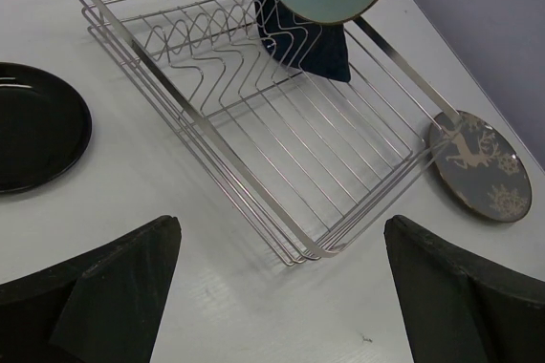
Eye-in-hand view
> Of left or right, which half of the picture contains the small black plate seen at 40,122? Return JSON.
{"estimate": "left"}
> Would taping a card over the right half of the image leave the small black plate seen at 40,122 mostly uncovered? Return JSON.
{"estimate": "yes"}
